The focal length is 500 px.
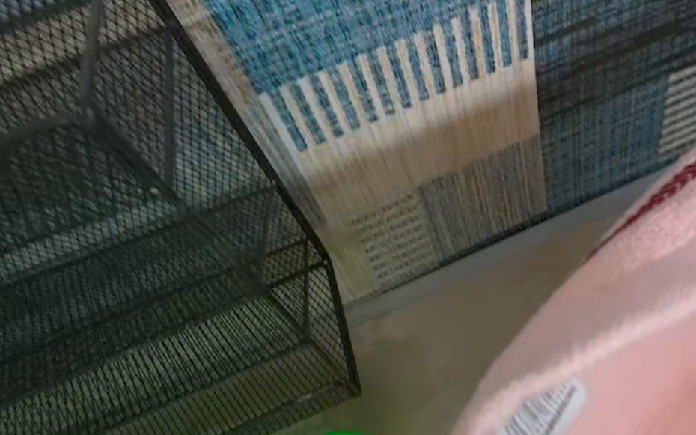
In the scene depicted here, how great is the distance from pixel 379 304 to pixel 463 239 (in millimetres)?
107

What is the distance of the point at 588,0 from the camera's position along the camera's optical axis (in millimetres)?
360

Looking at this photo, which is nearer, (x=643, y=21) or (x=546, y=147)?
(x=643, y=21)

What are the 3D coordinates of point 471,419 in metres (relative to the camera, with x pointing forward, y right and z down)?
(0.100, 0.025, 0.036)

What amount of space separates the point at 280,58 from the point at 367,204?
162mm

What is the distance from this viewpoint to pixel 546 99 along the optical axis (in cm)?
42.4

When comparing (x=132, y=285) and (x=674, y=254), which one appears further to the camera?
(x=132, y=285)

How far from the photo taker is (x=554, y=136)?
457 mm

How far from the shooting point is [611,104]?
0.443 metres

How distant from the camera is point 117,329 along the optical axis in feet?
1.602

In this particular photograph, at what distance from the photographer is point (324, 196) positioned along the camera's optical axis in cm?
45.2

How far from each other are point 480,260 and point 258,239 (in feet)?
0.739

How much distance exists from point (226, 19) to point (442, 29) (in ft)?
0.484

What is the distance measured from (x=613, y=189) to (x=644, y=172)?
4.1 cm

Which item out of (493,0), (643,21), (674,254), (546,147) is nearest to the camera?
(674,254)

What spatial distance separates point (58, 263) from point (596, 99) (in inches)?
18.27

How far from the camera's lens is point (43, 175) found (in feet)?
0.628

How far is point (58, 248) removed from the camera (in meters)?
0.426

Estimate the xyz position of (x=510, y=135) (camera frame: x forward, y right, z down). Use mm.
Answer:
(446, 151, -72)

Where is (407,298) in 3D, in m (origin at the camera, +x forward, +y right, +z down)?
(0.524, 0.064, 0.074)

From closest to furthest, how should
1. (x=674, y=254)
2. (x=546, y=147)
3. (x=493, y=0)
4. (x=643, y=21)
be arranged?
1. (x=674, y=254)
2. (x=493, y=0)
3. (x=643, y=21)
4. (x=546, y=147)

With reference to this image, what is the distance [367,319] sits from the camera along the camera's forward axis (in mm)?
528
